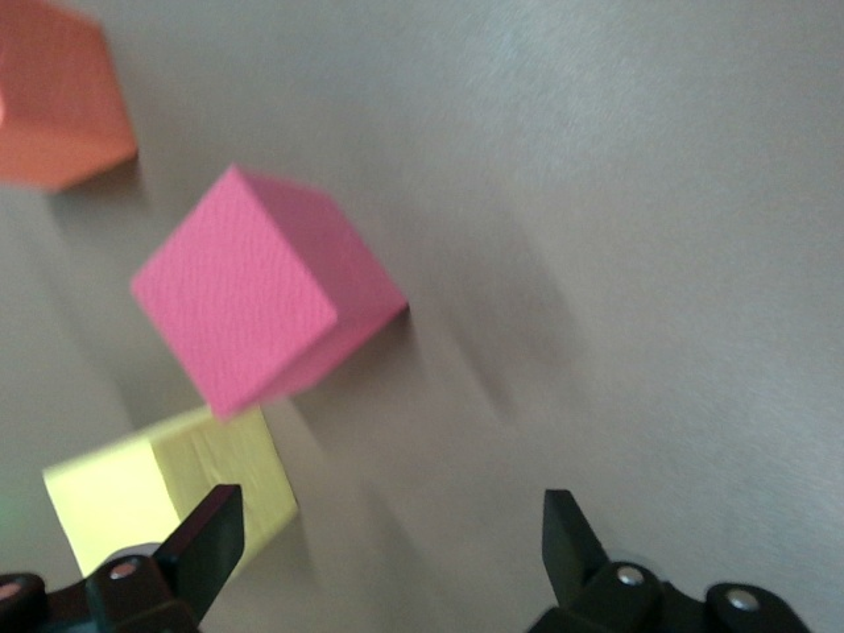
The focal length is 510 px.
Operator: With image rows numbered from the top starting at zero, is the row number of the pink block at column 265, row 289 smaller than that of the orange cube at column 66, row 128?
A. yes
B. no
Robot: B
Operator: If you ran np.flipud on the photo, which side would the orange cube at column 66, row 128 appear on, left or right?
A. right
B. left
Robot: B
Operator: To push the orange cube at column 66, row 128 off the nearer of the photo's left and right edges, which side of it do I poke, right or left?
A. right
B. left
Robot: A
